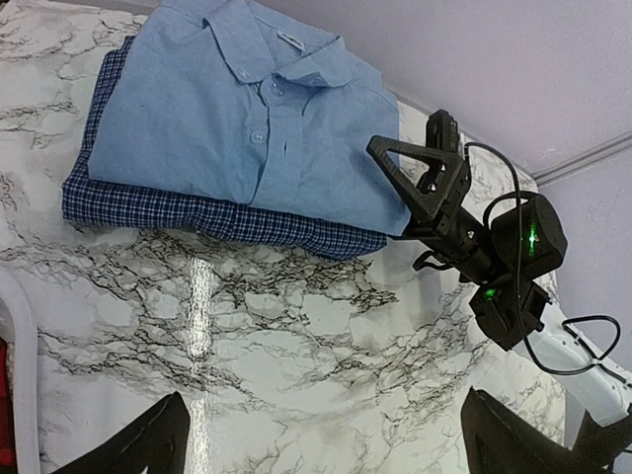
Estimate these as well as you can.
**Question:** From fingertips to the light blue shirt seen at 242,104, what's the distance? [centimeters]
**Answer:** 21 centimeters

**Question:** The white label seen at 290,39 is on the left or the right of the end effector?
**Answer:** left

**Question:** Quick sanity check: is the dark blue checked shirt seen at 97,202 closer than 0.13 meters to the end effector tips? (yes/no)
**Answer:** no

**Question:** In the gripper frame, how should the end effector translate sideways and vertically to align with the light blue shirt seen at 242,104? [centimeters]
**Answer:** left 6 centimeters and up 9 centimeters

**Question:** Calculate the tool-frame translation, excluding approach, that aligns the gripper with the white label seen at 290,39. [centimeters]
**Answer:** left 3 centimeters and up 15 centimeters

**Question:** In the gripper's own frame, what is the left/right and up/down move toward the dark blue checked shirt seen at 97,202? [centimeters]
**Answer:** left 16 centimeters and up 3 centimeters

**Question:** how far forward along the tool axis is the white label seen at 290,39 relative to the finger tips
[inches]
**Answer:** 10 inches

